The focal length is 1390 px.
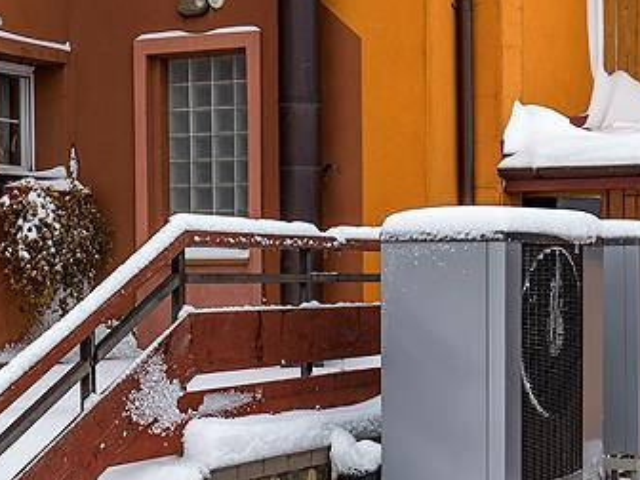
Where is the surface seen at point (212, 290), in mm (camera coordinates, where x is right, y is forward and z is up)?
(-725, 9436, -343)

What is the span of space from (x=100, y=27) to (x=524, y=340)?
16.9 feet

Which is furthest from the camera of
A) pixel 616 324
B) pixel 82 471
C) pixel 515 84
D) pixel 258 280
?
pixel 515 84

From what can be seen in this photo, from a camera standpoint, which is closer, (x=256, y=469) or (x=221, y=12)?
(x=256, y=469)

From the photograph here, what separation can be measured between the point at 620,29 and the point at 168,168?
158 inches

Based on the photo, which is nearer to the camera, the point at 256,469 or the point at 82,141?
the point at 256,469

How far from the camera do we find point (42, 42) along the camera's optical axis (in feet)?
32.2

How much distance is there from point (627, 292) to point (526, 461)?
180 centimetres

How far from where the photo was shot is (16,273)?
9318 mm

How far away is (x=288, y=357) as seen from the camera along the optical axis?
621 centimetres

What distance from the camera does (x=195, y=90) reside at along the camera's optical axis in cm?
975

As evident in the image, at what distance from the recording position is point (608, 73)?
11235mm

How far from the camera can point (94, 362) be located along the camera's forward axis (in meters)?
5.09

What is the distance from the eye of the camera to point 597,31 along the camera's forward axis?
11.2m

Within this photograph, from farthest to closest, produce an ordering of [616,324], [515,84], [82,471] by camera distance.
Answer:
[515,84] > [616,324] > [82,471]

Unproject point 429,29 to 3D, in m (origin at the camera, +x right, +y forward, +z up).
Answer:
(0.71, 8.97, 1.36)

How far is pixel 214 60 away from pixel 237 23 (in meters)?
0.36

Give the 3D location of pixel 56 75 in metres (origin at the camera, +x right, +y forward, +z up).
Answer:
(-1.88, 10.04, 1.17)

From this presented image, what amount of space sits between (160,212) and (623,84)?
3.99 m

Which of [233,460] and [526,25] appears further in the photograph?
[526,25]

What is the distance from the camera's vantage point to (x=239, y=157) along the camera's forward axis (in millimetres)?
9587

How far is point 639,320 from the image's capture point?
7.27m

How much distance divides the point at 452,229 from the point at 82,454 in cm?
180
